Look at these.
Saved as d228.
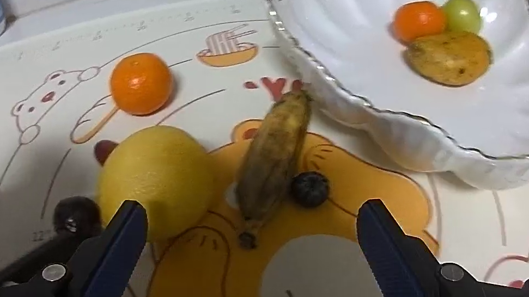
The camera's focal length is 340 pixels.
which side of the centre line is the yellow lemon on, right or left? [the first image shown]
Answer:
left
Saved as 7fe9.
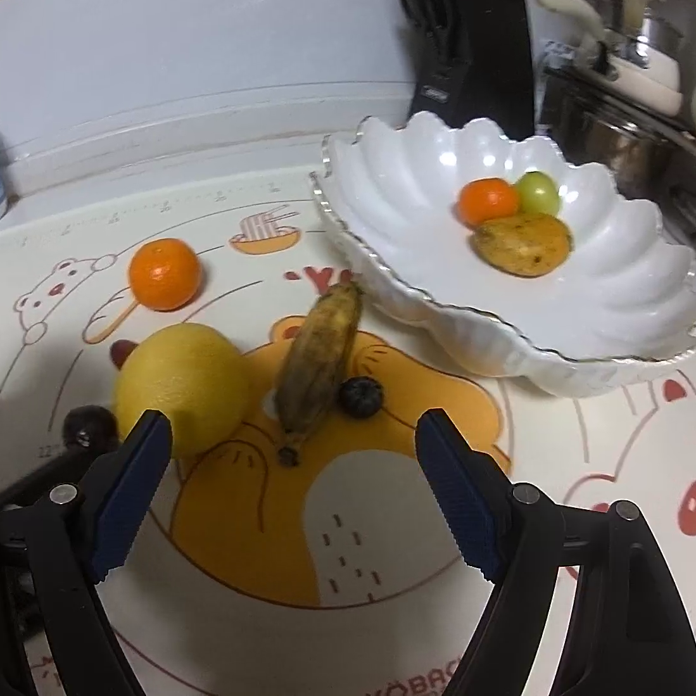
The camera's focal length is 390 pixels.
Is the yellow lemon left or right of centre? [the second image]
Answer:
left
